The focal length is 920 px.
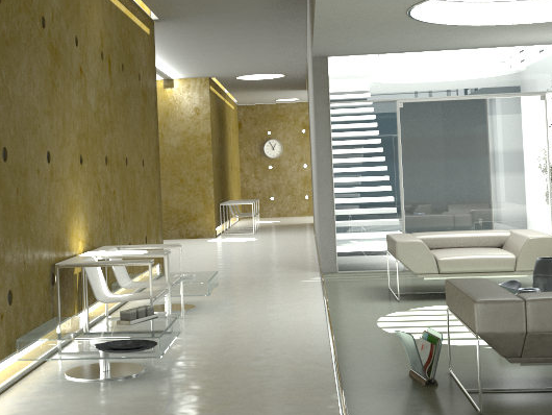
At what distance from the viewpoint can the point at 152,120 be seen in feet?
37.7

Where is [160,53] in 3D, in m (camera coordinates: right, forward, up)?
(-1.88, 14.91, 2.51)

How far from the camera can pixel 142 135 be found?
10.7 meters

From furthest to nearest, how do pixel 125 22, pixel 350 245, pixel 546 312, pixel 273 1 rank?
1. pixel 350 245
2. pixel 273 1
3. pixel 125 22
4. pixel 546 312

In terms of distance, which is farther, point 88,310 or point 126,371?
point 88,310

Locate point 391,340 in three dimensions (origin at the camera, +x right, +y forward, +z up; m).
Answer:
(0.84, 6.94, -0.97)

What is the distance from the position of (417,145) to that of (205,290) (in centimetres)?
397

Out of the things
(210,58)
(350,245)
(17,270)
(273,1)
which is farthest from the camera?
(210,58)

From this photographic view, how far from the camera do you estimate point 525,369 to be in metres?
5.85

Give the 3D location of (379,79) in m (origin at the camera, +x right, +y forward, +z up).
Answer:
(1.28, 11.59, 1.59)

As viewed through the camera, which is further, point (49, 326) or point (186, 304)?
point (186, 304)

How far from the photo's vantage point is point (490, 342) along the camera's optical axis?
4855 millimetres

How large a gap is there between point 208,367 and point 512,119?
6663mm

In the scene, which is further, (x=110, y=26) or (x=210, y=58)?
(x=210, y=58)

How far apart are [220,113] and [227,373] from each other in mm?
15515

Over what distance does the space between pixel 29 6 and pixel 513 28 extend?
18.7ft

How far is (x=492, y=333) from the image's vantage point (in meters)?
4.79

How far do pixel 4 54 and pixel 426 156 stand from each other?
684 cm

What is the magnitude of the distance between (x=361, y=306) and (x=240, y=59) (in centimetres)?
846

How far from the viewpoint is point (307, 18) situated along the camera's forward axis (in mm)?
12169

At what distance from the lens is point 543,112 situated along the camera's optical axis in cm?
1150

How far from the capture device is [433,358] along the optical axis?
5.48 m

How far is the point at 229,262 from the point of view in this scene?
1351 cm
